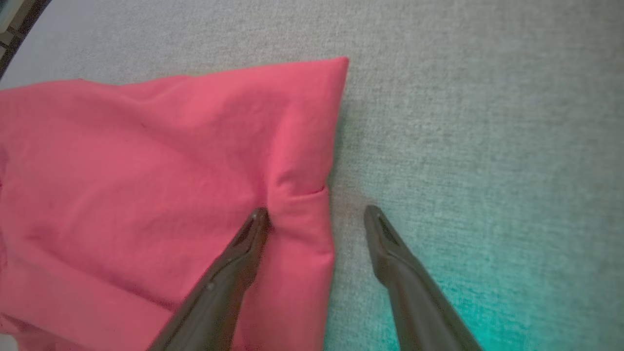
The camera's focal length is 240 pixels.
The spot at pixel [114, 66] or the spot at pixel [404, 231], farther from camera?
The spot at pixel [114, 66].

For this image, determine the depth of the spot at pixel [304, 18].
11.7 centimeters.

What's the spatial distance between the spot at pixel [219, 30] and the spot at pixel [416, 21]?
10.6 centimeters.

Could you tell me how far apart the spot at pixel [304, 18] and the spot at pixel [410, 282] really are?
12.7 centimeters.

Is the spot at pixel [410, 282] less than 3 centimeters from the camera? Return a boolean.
False

